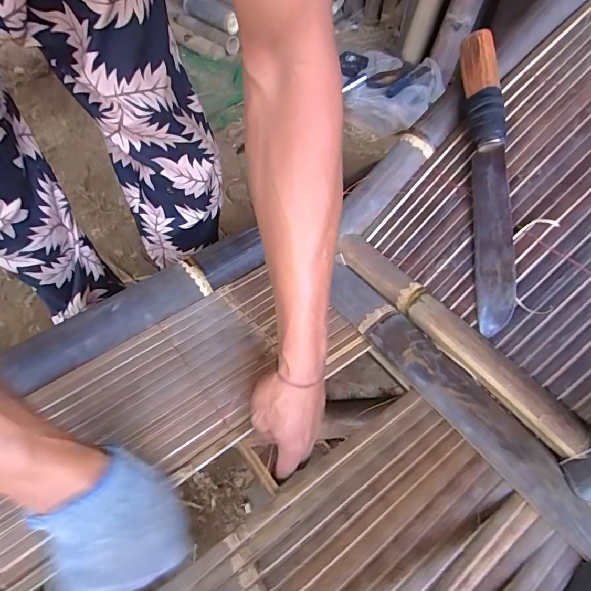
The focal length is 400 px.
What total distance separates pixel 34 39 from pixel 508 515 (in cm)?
70.4

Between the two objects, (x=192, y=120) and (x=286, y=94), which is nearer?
(x=286, y=94)

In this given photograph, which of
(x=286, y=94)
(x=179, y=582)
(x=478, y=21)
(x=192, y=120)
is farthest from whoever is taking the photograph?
(x=478, y=21)

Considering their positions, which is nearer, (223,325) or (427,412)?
(427,412)

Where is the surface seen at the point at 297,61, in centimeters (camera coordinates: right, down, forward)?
(0.2, -15.0, 25.6)

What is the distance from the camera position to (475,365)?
40.5 cm

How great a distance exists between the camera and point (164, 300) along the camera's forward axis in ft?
1.634

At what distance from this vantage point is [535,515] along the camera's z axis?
0.350 meters

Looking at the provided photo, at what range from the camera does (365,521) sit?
1.148ft

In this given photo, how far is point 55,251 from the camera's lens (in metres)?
0.616

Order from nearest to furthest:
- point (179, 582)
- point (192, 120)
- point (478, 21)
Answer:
point (179, 582) < point (192, 120) < point (478, 21)

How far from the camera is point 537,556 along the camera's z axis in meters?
0.332

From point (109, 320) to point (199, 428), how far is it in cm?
17.5

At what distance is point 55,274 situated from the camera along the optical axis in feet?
2.074

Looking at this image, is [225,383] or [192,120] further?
[192,120]

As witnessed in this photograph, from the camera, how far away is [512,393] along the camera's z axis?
15.16 inches

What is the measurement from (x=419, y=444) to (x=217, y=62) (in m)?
1.616

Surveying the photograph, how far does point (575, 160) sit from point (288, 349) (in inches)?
14.06

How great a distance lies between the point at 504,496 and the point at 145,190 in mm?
610

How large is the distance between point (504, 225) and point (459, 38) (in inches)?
41.49

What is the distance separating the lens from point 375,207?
0.503 m

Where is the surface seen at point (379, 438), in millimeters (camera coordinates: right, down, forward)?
(87, 148, 406)

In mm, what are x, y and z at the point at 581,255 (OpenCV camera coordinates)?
(285, -40, 390)
